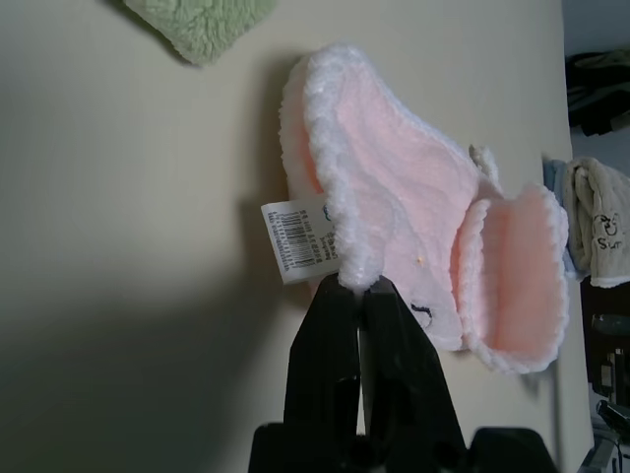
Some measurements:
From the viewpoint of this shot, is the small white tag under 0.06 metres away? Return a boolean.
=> false
